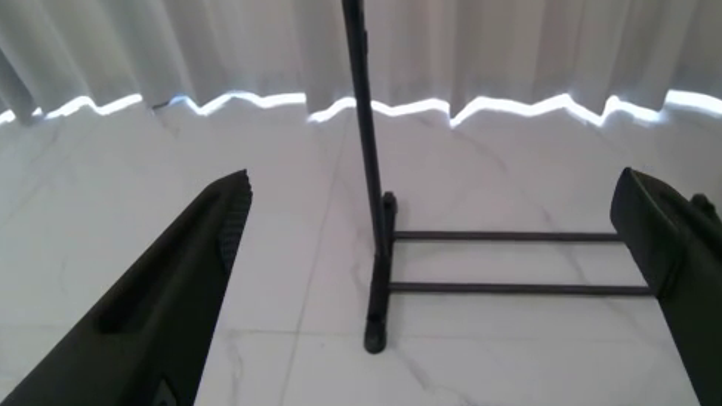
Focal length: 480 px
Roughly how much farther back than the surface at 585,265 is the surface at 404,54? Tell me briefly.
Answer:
Approximately 16.1 in.
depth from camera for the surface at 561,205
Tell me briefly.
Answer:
The camera is 44.0 in from the surface at 561,205.
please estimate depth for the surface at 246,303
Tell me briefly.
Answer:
About 39.6 in from the camera.
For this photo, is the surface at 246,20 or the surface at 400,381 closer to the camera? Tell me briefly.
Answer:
The closer one is the surface at 400,381.
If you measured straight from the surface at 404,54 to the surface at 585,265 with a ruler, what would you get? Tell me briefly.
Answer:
~30.7 in
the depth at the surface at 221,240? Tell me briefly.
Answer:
Around 7.7 in.
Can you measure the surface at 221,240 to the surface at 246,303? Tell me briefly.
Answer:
Just about 33.5 in.
